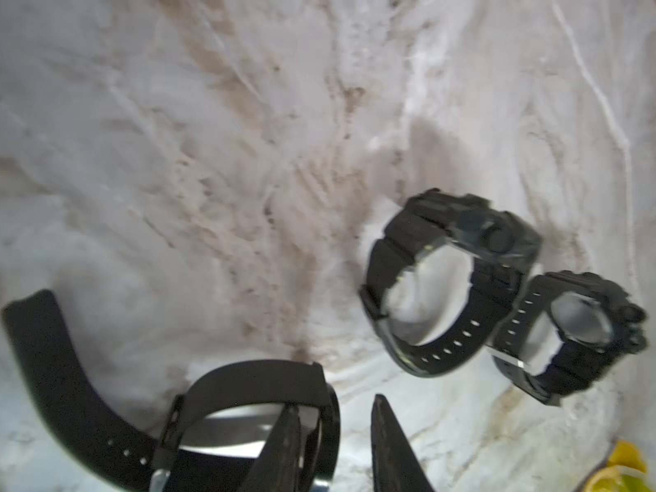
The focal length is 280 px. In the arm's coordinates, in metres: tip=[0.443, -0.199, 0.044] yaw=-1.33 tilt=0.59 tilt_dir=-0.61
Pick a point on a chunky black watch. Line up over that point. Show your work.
Chunky black watch: pixel (438, 219)
Spot straight below the gripper: (330, 412)
Error right in the image ~ 0.042 m
Error up in the image ~ 0.062 m
Image right, in the arm's axes = (cos(yaw), sin(yaw)) = (cos(-1.33), sin(-1.33)) = (0.238, -0.971)
Image up, in the arm's axes = (-sin(yaw), cos(yaw)) = (0.971, 0.238)
Move = error right * image right + error up * image up = 0.042 * (0.238, -0.971) + 0.062 * (0.971, 0.238) = (0.070, -0.026) m
Target = tip + move = (0.443, -0.199) + (0.070, -0.026) = (0.513, -0.225) m
Distance to move = sqrt(0.070**2 + (-0.026)**2) = 0.075 m
Lined up to begin with (within 0.02 m)? 0.075 >= 0.02, so no
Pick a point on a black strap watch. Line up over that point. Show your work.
Black strap watch: pixel (110, 446)
Spot straight below the gripper: (330, 412)
Error right in the image ~ -0.067 m
Error up in the image ~ -0.007 m
Image right, in the arm's axes = (cos(yaw), sin(yaw)) = (cos(-1.33), sin(-1.33)) = (0.238, -0.971)
Image up, in the arm's axes = (-sin(yaw), cos(yaw)) = (0.971, 0.238)
Move = error right * image right + error up * image up = -0.067 * (0.238, -0.971) + (-0.007) * (0.971, 0.238) = (-0.023, 0.063) m
Target = tip + move = (0.443, -0.199) + (-0.023, 0.063) = (0.420, -0.136) m
Distance to move = sqrt((-0.023)**2 + 0.063**2) = 0.067 m
Lined up to begin with (within 0.02 m)? 0.067 >= 0.02, so no
